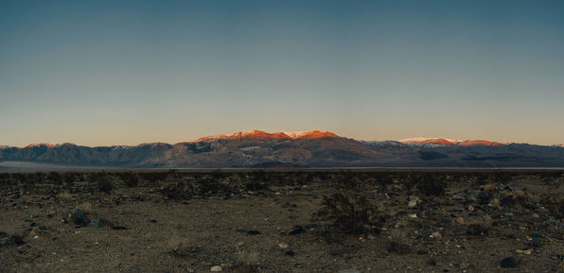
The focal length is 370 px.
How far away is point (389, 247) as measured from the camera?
9.93 meters

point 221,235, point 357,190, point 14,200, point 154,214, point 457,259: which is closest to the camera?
point 457,259

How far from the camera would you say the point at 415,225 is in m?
12.3

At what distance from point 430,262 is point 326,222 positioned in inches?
195

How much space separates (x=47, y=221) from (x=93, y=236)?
3358 mm

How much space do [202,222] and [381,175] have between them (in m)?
34.4

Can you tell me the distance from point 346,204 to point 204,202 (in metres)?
9.02

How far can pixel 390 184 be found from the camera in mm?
30458

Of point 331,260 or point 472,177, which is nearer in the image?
point 331,260

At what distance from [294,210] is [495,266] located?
30.2ft

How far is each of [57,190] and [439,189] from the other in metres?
25.5

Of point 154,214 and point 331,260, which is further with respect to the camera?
point 154,214

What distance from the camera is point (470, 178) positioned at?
40036 millimetres

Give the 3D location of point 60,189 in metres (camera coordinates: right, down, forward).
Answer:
(-16.24, 3.89, 26.87)

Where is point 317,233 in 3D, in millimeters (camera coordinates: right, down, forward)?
(1136, 3123, 11714)

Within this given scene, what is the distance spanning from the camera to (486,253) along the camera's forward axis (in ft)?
30.8

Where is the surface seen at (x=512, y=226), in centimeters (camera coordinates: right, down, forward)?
(751, 293, 1192)

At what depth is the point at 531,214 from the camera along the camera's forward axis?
13326mm

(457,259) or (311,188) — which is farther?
(311,188)

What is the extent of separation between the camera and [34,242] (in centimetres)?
1066

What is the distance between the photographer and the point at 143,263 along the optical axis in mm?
9133

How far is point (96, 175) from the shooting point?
40521 millimetres

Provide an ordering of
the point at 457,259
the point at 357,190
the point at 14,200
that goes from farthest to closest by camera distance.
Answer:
the point at 357,190 > the point at 14,200 > the point at 457,259
